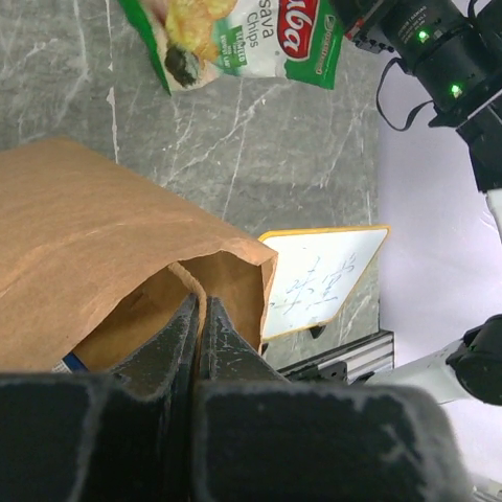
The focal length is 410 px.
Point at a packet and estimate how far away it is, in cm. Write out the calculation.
Location: (199, 41)
Edges: (147, 46), (340, 46)
Apparent size = 340 - 147 = 193 px
Physical size ~ 23.5 cm
Depth = focal length * physical size / apparent size = 410 * 23.5 / 193 = 49.9 cm
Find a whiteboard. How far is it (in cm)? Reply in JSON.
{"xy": [322, 261], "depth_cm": 59.5}
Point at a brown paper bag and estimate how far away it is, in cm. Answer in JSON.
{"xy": [20, 298], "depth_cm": 16.9}
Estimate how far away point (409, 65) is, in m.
0.38
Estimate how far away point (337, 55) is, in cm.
44.8
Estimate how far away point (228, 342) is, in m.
0.10
